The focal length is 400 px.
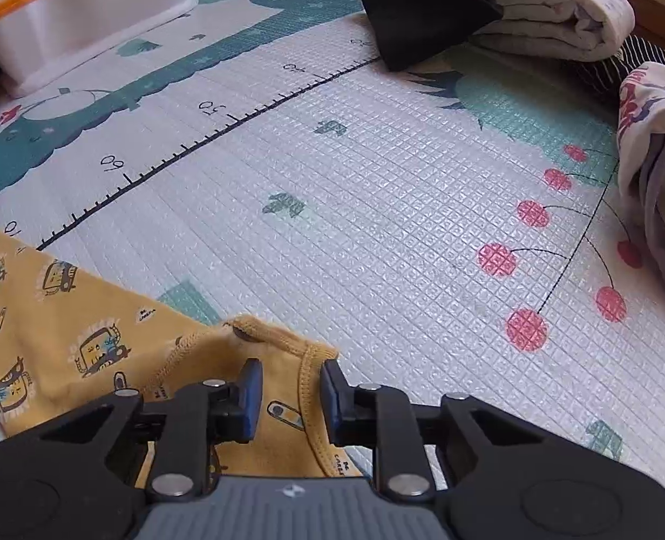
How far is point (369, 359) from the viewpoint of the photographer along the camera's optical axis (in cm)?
18.3

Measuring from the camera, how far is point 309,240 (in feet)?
0.746

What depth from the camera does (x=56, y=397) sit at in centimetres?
15.6

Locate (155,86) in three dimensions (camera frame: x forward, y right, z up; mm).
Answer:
(371, -187, 200)

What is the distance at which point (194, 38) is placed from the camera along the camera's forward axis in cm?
46.3

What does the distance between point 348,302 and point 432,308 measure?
0.140 feet

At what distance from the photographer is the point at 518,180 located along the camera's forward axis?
0.847 ft

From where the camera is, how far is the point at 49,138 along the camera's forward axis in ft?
1.081

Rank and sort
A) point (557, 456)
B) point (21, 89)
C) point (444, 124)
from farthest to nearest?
point (21, 89), point (444, 124), point (557, 456)

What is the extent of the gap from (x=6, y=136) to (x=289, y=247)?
42.5 cm

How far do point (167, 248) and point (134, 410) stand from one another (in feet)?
0.548

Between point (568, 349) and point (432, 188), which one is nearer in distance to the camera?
point (568, 349)

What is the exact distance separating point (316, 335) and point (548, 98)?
34.0cm

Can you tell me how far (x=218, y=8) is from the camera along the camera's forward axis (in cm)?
56.0

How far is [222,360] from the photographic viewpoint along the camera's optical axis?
0.149m

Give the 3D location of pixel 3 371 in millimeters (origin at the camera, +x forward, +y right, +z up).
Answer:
(169, -188, -60)

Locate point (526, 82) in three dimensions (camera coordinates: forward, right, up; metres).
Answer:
(0.358, 0.210, 0.196)

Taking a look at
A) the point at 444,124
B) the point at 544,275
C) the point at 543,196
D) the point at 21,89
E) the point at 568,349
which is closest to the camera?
the point at 568,349

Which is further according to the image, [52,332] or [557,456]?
[52,332]

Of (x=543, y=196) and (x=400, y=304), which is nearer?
(x=400, y=304)

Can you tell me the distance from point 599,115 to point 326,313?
0.359 meters

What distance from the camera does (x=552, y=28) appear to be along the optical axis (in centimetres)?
32.0

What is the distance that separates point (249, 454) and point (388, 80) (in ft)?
1.110
